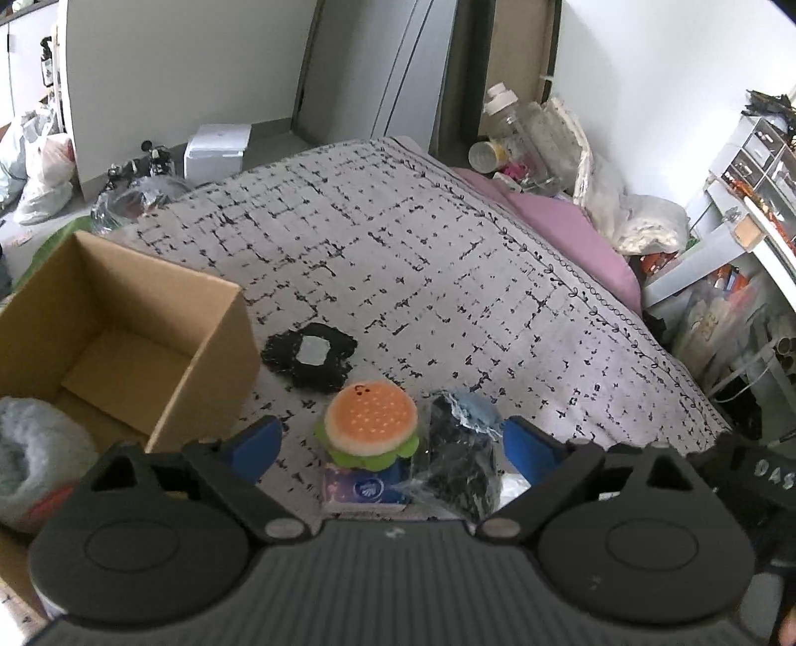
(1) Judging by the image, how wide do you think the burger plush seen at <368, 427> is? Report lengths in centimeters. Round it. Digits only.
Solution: 6
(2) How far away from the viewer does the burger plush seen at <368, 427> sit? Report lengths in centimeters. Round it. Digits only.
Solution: 20
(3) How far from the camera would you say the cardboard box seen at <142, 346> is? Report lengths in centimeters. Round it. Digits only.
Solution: 24
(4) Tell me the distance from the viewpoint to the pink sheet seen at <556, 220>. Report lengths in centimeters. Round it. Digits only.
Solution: 52
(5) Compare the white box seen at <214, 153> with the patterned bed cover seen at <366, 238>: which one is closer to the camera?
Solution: patterned bed cover
